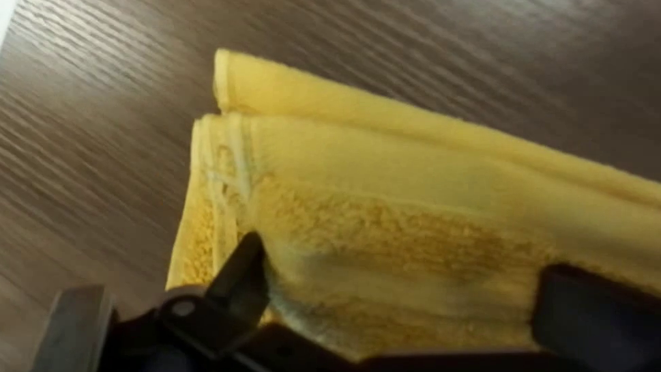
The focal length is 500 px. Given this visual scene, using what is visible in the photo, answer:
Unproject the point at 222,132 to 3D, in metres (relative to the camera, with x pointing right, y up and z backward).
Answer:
(-0.031, 0.015, -0.145)

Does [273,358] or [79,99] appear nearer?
[273,358]

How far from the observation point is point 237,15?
0.15 m

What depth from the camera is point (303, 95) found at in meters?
0.14

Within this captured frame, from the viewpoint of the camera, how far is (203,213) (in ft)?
0.50

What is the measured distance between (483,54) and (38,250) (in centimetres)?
16.9

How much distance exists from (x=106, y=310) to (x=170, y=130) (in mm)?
74

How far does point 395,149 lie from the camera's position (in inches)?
5.44

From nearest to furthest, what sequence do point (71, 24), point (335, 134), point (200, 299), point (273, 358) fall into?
1. point (273, 358)
2. point (200, 299)
3. point (335, 134)
4. point (71, 24)

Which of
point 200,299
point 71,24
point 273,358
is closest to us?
point 273,358

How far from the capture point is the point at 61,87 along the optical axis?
17.1 centimetres

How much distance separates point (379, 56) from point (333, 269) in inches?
2.43

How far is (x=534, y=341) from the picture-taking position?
0.455 feet

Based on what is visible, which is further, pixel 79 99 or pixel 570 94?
pixel 79 99

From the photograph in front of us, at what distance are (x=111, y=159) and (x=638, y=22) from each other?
0.16 m

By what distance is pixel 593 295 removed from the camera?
0.12 metres

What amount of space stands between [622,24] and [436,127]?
0.05 metres

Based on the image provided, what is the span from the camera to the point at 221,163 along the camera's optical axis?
147 millimetres

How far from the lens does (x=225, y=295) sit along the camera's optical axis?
0.375ft

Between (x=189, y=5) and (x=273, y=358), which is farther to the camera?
(x=189, y=5)

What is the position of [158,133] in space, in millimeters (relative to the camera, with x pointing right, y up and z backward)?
(-56, 17, -163)

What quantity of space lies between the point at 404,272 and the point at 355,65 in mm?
60

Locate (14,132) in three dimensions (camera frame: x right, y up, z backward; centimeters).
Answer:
(-11.5, 2.0, -18.0)
